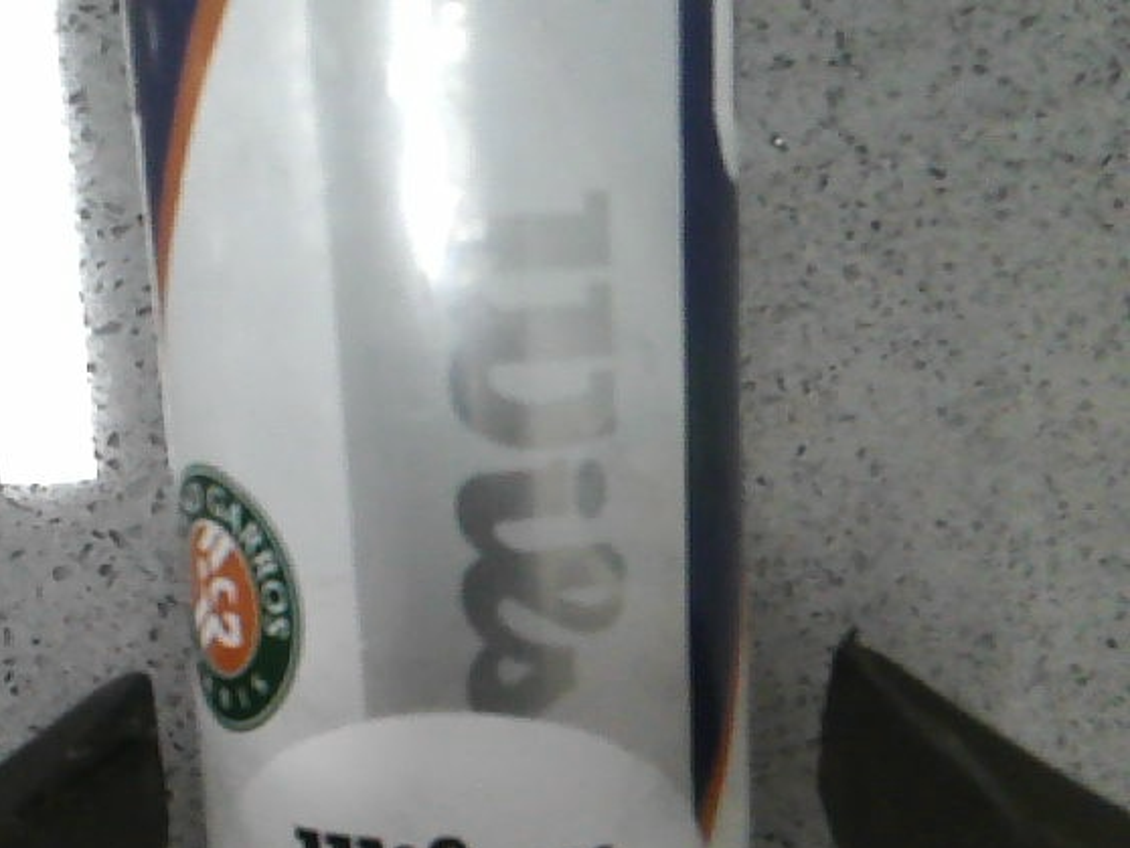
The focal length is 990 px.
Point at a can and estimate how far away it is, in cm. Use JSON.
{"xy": [448, 231], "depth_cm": 7.7}
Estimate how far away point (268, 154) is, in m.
0.078
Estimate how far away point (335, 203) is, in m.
0.077
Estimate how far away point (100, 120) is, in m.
0.154
